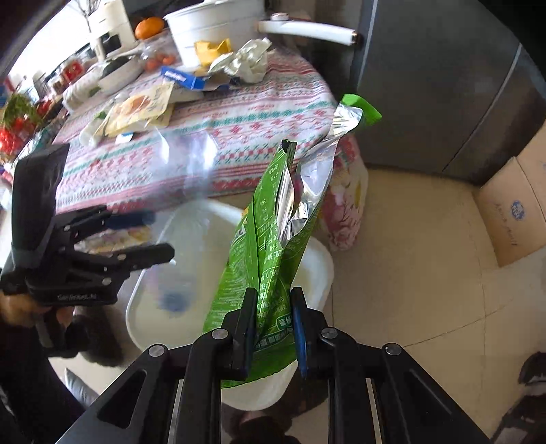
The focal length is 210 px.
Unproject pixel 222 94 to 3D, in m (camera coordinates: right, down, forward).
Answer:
(-0.091, -0.253, 0.294)

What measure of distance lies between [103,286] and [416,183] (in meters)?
0.778

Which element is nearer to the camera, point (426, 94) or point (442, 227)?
point (426, 94)

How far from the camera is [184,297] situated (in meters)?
0.253

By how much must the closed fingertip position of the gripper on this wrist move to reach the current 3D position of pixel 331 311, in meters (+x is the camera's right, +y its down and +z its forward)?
(0.130, 0.131, 0.325)

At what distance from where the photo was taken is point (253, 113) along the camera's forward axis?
0.263 metres

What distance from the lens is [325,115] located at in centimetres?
23.0

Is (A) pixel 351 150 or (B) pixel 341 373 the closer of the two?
(B) pixel 341 373

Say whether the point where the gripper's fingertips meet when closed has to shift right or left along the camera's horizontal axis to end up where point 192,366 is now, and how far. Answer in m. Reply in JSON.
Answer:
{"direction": "left", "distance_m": 0.028}

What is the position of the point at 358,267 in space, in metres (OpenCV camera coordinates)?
(0.205, 0.069, 0.484)

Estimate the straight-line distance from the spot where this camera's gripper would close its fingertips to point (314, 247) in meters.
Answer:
0.126

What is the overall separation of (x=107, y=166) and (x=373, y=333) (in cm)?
65.2

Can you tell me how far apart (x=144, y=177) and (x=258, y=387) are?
0.307m

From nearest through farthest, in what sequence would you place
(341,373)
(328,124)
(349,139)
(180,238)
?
(341,373)
(328,124)
(349,139)
(180,238)

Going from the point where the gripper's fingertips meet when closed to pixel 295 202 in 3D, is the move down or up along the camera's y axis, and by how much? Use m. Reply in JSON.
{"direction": "up", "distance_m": 0.054}

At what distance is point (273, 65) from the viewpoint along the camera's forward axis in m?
0.320

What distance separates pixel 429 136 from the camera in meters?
0.409

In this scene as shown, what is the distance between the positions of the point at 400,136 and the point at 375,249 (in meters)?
0.312

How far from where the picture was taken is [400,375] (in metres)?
0.050

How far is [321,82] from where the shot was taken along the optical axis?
11.20 inches

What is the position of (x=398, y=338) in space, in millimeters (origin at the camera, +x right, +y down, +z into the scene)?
(313, 250, 422)

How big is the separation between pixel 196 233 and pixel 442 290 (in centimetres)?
63.9

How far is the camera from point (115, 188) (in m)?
0.236

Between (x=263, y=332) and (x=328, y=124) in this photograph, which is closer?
(x=263, y=332)

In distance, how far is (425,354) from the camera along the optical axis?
39.8cm

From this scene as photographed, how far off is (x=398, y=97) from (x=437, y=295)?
0.522 m

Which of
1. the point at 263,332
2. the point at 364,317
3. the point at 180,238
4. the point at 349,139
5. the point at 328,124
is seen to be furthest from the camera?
the point at 364,317
